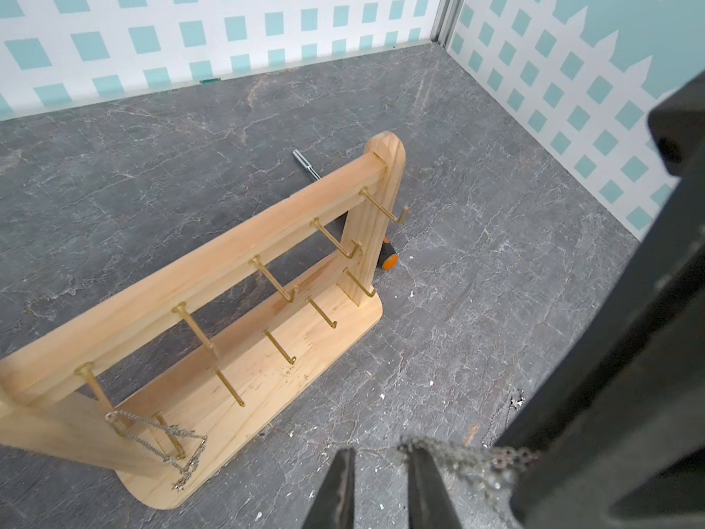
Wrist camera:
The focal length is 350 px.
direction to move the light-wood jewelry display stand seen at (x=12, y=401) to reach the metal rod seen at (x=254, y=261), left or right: right
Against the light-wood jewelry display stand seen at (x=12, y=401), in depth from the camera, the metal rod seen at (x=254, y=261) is farther.
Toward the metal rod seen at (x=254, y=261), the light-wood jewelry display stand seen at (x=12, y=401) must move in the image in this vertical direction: up.
